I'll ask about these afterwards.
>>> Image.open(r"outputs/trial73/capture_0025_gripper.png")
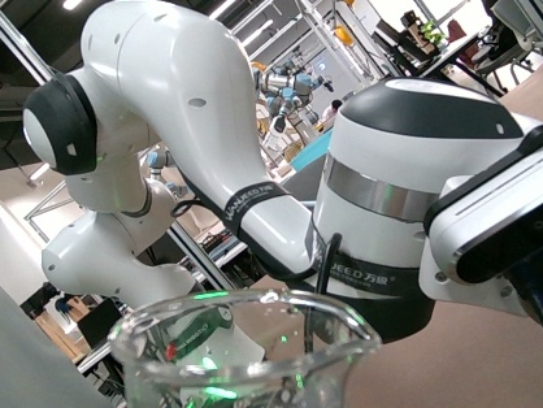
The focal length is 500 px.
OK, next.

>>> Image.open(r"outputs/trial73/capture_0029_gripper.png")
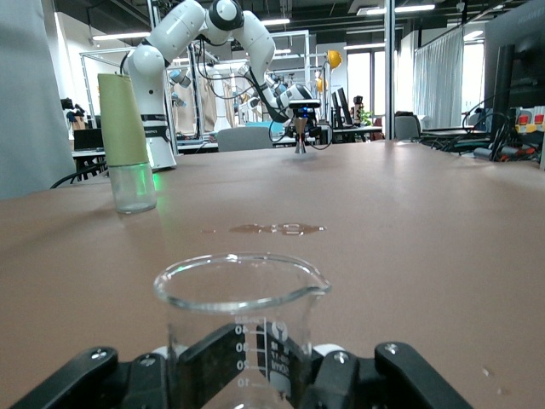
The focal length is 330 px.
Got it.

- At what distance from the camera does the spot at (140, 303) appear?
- 27.8 cm
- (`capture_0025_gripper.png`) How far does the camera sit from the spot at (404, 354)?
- 59.3 cm
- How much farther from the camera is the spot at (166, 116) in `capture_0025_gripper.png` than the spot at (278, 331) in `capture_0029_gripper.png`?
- 35.4 cm
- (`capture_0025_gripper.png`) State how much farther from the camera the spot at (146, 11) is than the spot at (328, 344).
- 35.5 cm
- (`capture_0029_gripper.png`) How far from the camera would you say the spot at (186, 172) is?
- 106.1 cm
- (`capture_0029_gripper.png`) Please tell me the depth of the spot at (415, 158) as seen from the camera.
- 99.9 cm
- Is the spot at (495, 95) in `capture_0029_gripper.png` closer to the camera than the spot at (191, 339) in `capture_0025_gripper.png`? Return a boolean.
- false
